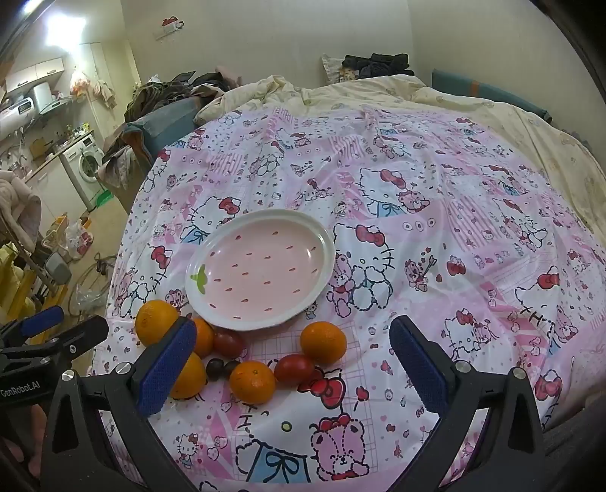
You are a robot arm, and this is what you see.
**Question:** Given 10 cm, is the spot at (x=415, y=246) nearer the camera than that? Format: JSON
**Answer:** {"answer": false}

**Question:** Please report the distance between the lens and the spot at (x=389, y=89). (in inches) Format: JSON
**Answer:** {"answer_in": 38}

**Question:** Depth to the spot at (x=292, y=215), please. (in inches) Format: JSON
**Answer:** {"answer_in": 14}

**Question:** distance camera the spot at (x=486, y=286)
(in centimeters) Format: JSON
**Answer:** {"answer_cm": 22}

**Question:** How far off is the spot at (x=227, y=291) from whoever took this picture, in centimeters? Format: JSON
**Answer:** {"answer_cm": 29}

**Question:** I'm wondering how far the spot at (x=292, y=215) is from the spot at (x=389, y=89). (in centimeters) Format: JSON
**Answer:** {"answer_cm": 117}

